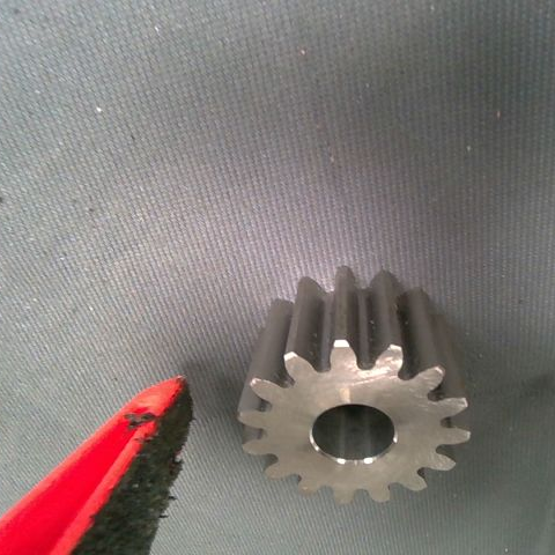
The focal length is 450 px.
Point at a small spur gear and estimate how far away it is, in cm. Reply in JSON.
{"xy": [354, 398], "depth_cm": 7.8}
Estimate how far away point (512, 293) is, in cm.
9.9
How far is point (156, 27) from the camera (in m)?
0.071
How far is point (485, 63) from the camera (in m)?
0.076
